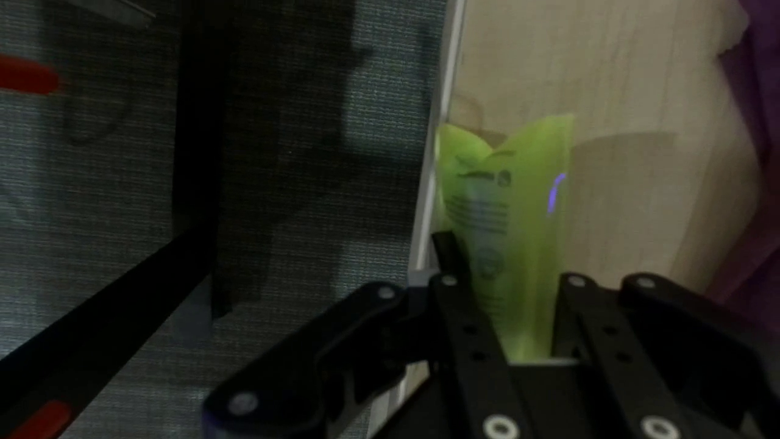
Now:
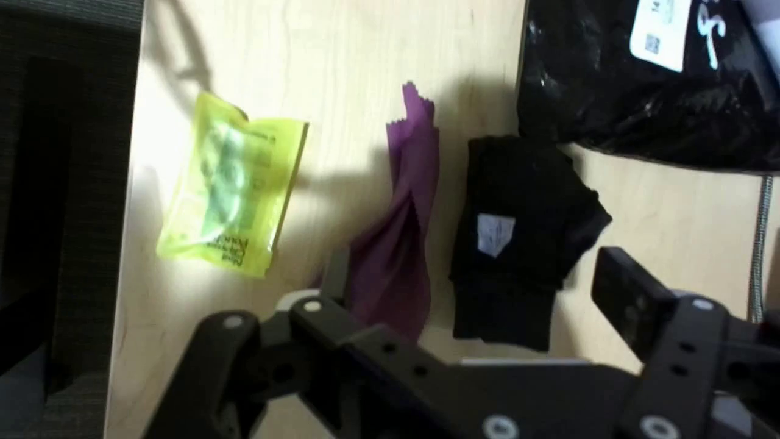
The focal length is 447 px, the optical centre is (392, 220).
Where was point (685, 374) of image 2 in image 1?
on the gripper
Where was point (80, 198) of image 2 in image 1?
[235, 131]
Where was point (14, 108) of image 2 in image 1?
[174, 37]
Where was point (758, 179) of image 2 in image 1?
out of view
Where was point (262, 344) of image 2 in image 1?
on the gripper
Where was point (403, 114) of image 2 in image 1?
out of view
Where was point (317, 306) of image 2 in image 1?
on the gripper
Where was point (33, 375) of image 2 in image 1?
[201, 301]
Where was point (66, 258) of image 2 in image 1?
[224, 191]
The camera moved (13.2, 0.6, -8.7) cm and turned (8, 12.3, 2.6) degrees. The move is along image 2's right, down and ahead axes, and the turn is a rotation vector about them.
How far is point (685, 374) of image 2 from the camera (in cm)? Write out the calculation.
Match in image 1: it moves with the camera, so can't triangulate
Depth: about 8.5 cm
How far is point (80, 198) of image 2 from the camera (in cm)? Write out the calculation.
Match in image 1: (235, 131)
Lens distortion: small
Corrected for the turn = (235, 131) rotated by (-8, -12.3, -2.6) degrees = (118, 199)
Parallax in x = 118 - 80 = 38 px
Pixels from centre = 118 - 392 = -274 px
Depth = (focal length * move right - pixels from centre * move ahead) / parallax = (447 * 13.2 - (-274) * (-8.7)) / 38 = (5900.4 - 2383.8) / 38 = 3516.6 / 38 = 92.5 cm
